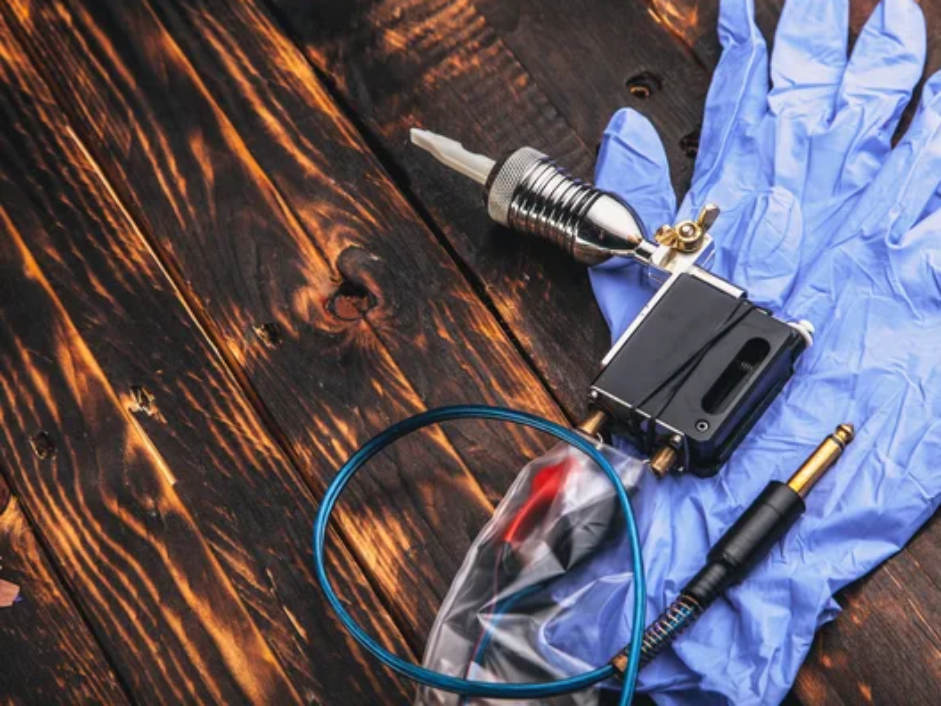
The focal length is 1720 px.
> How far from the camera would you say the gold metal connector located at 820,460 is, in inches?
About 23.6 in
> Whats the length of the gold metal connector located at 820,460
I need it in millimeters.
About 30 mm
